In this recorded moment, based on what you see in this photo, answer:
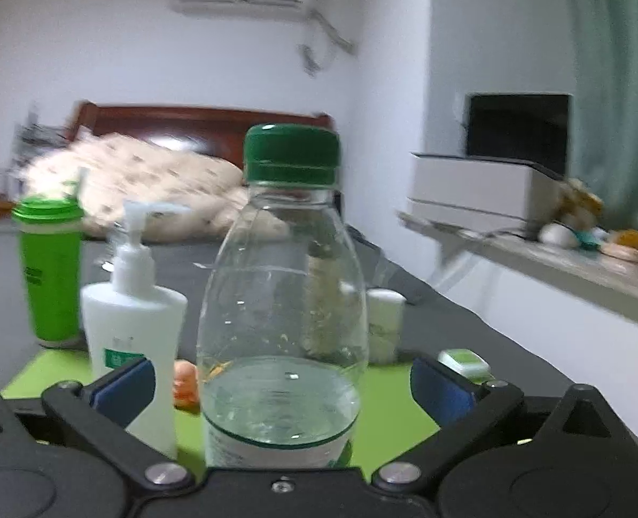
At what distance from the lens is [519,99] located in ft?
2.706

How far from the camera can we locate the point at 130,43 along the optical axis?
6.164ft

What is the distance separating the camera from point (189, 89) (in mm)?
1997

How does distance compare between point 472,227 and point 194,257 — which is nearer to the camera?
point 472,227

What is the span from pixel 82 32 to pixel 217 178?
1.577 meters

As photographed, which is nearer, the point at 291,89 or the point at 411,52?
the point at 411,52

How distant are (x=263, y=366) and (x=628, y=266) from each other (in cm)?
73.4

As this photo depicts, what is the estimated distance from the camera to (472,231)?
2.385ft

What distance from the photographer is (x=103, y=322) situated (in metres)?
0.201

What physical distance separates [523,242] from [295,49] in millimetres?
1901

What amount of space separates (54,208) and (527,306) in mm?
671

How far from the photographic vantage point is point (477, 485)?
0.053 m

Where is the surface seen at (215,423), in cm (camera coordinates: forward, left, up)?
(11.7, 3.3, -5.3)

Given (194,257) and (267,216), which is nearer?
(267,216)

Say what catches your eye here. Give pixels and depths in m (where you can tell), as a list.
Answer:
- dark green cap (292, 154): 0.112 m
- orange toy (186, 389): 0.322 m
- clear bottle (281, 317)
- white pump bottle (134, 317): 0.205 m
- bright green cup (50, 269): 0.360 m

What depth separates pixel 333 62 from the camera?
6.841 ft

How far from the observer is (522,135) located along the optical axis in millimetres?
827

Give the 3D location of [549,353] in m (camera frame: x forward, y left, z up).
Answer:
(0.509, -0.344, -0.137)
